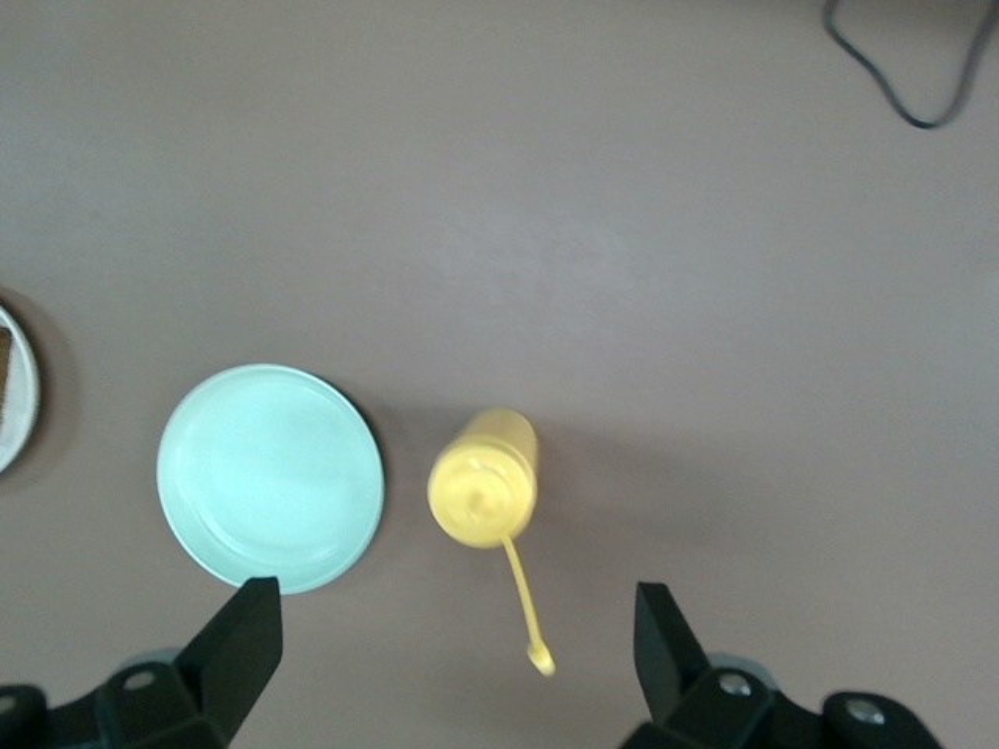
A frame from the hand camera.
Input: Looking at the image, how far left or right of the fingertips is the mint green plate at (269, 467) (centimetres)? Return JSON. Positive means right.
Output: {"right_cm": -19.1}
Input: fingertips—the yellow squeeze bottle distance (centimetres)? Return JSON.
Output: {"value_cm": 18.6}
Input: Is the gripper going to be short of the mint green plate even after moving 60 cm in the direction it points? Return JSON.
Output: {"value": false}
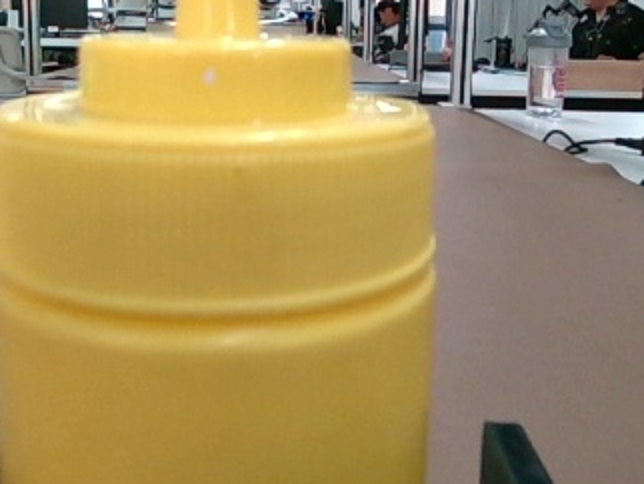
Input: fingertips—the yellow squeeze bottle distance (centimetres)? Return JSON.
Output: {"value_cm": 9.5}
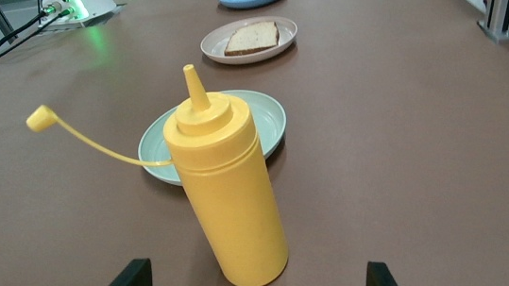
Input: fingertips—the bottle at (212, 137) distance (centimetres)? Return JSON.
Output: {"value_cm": 9.1}
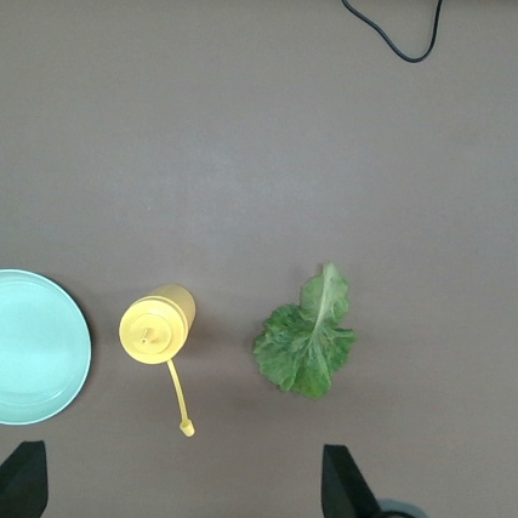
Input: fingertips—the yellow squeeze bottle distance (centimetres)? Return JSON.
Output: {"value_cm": 27.1}
